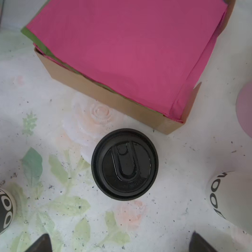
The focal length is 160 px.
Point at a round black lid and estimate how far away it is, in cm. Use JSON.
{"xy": [125, 164], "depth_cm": 21.1}
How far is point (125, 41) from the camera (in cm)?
22.2
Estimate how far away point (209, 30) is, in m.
0.227
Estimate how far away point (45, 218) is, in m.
0.237
